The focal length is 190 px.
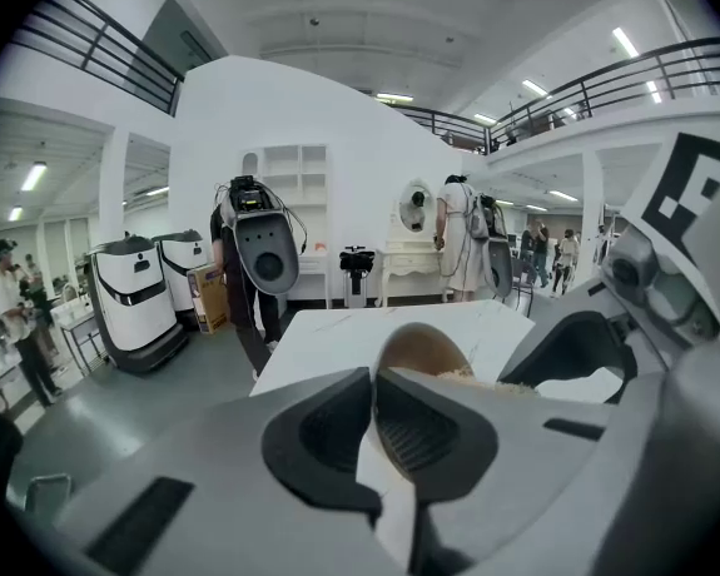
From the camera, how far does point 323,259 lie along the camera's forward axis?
171.5cm

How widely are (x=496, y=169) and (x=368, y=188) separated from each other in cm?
380.4

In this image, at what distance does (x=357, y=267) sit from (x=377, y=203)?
83.3 cm

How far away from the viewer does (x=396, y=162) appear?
2005 mm

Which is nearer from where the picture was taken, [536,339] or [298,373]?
[536,339]

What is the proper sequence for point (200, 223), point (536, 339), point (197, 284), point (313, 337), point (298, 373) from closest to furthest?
point (536, 339)
point (298, 373)
point (313, 337)
point (197, 284)
point (200, 223)

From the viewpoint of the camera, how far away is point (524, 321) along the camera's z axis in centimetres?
44.6

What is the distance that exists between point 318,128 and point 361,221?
121.5 cm

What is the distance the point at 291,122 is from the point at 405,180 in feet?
5.048

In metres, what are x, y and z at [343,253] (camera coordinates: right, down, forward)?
(-0.178, -0.371, 2.010)

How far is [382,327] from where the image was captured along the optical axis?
19.00 inches

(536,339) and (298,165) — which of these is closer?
(536,339)

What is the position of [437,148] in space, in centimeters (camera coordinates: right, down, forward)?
(101.8, -186.8, 202.8)

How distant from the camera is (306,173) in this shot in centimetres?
177.5

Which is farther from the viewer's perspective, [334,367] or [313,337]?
[313,337]

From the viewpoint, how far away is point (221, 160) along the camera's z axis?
1687mm

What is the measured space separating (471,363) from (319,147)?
2.250 m

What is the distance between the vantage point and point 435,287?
8.394ft

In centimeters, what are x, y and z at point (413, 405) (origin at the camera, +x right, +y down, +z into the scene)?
(2.4, 5.5, 7.8)

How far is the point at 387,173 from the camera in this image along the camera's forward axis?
2.029 metres

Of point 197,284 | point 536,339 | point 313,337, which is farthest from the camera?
point 197,284

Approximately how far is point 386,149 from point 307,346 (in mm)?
2401

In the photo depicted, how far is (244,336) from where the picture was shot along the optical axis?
1077mm
